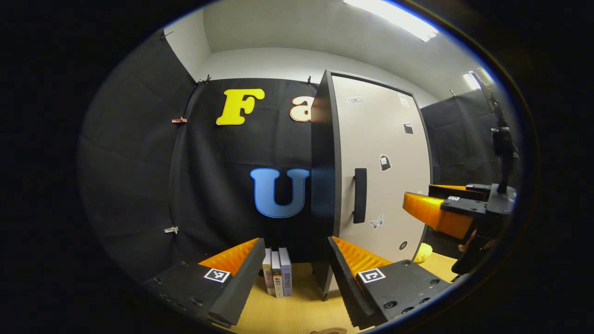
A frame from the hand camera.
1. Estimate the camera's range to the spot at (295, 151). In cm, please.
83.6 cm
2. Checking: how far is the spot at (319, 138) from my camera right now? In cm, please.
51.5 cm
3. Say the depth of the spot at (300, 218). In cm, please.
78.1 cm
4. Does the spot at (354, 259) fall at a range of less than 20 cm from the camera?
yes
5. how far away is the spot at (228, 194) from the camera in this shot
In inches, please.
28.3 in
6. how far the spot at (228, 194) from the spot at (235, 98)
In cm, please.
67.3 cm
